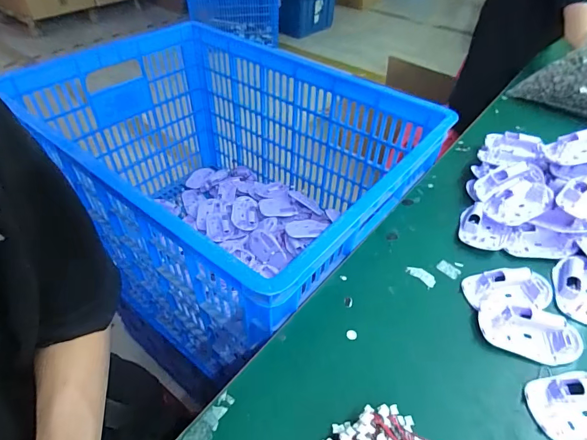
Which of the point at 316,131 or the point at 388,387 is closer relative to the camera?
the point at 388,387

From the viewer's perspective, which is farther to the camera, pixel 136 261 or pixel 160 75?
pixel 160 75

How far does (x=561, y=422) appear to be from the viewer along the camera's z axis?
0.326 m

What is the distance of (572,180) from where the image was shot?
493 millimetres

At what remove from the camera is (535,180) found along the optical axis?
20.13 inches

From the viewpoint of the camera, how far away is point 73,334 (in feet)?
1.062

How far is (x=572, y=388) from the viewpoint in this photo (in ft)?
1.111

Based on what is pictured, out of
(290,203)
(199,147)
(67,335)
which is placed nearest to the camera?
(67,335)

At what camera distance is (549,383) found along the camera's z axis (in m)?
0.345

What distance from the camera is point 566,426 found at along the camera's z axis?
32.4 cm

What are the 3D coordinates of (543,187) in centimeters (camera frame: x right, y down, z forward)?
(34.0, -4.4, 50.3)

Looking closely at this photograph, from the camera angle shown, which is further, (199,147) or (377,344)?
(199,147)

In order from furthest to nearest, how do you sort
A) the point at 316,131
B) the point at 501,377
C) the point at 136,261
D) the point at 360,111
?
the point at 316,131 > the point at 360,111 > the point at 136,261 > the point at 501,377

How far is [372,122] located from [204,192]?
0.519 m

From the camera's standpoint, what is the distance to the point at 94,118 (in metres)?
0.769

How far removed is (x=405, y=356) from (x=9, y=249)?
13.64 inches

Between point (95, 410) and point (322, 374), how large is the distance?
20.1cm

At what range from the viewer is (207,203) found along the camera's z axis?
0.936 meters

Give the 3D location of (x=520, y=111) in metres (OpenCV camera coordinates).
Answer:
(0.469, -0.224, 0.762)

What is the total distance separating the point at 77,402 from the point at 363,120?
60.8 centimetres

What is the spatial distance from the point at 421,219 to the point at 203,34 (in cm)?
65.1

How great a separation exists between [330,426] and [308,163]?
62.5 centimetres

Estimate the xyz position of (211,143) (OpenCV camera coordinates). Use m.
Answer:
(-0.232, -0.217, 1.040)
